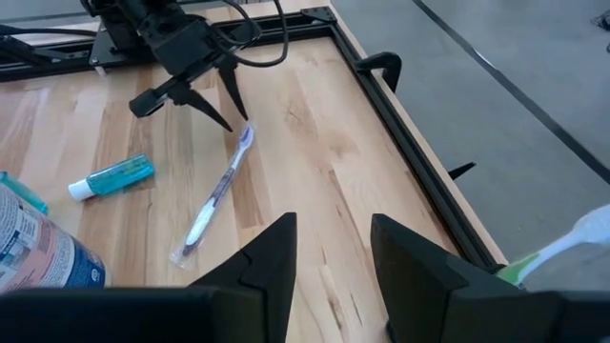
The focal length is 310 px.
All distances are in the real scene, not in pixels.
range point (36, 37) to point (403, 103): 158.6 centimetres
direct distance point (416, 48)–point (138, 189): 215.3 centimetres
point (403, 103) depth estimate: 175.0 centimetres
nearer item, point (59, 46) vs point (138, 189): Point (138, 189)
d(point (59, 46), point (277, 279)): 68.5 centimetres
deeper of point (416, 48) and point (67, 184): Point (416, 48)
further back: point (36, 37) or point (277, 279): Point (36, 37)
